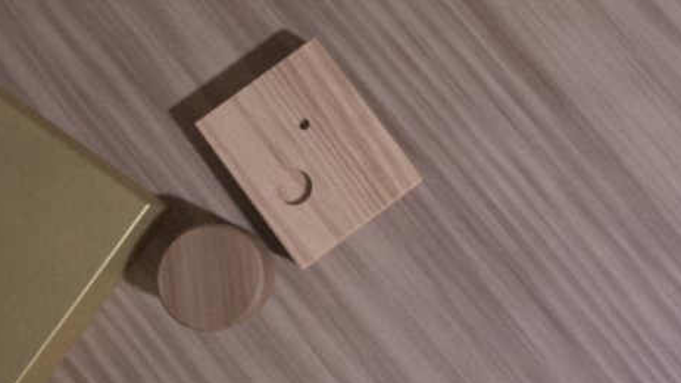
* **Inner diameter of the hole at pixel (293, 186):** 15 mm
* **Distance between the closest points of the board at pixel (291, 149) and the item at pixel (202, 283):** 7 mm
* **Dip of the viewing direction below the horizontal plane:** 84 deg
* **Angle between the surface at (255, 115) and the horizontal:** 0 deg
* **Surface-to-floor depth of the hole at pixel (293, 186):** 3 mm
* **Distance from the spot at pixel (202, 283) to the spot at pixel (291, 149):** 62 mm
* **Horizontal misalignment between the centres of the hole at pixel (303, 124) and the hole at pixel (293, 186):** 25 mm
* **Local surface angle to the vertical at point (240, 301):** 89 deg
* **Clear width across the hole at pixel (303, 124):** 5 mm
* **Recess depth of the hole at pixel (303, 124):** 6 mm
